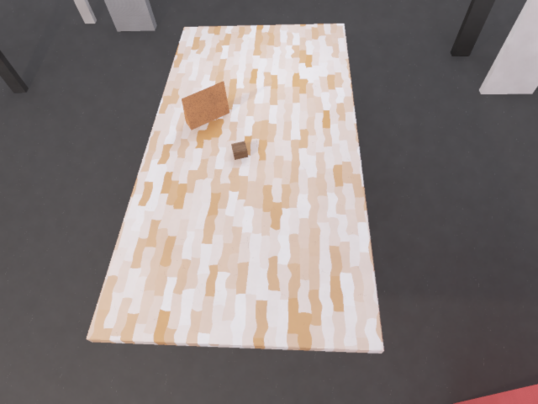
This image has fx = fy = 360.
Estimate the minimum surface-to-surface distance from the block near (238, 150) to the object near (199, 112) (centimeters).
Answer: 14.8
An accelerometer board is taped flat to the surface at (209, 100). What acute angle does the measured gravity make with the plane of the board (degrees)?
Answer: 0
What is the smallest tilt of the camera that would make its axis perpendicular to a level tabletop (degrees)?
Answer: 34
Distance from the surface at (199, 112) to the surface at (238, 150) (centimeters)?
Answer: 18.6
